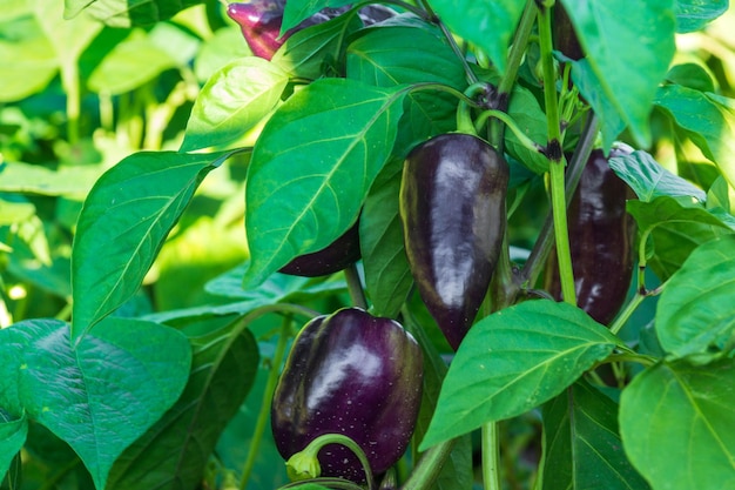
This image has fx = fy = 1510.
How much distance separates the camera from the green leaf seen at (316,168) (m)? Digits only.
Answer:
0.692
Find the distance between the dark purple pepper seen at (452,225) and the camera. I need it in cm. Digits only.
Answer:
69.8
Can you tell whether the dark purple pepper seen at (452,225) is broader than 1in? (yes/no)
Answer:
Yes.
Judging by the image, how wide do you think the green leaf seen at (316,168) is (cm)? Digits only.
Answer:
5.5
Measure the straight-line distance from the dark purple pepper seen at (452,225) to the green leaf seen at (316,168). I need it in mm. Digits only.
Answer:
68
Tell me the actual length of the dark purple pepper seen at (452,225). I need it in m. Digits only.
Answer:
0.099
